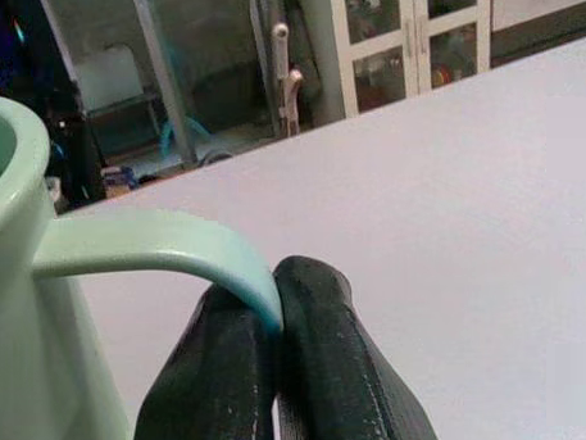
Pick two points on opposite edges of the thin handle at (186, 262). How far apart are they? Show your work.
Physical span: about 3.8 cm
Opposite edges: (48, 229), (274, 284)
Span in the image = sqrt((274 - 48)^2 + (284 - 229)^2) = 233 px
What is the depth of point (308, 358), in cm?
6.8
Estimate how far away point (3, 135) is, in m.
0.103
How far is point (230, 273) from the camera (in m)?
0.076
